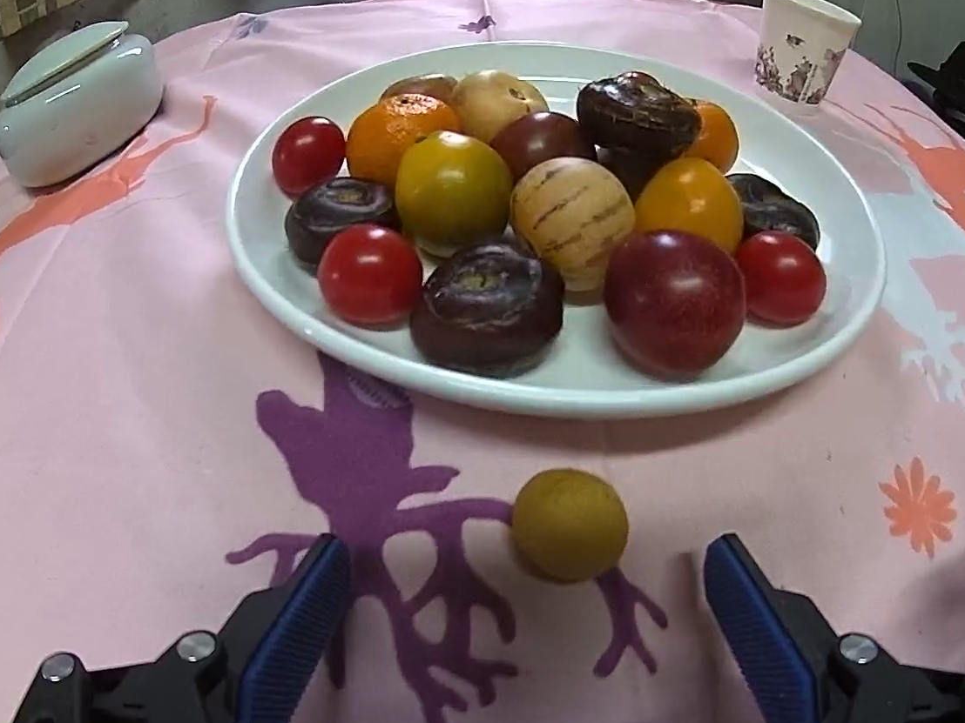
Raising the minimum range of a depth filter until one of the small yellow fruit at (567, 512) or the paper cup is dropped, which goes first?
the small yellow fruit
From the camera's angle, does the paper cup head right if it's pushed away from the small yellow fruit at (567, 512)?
yes
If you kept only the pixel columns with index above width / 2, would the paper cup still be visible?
yes
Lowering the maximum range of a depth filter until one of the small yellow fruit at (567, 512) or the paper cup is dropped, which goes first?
the paper cup
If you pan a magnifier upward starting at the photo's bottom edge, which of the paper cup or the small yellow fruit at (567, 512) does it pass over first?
the small yellow fruit
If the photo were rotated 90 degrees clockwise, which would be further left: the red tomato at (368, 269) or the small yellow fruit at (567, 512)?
the small yellow fruit
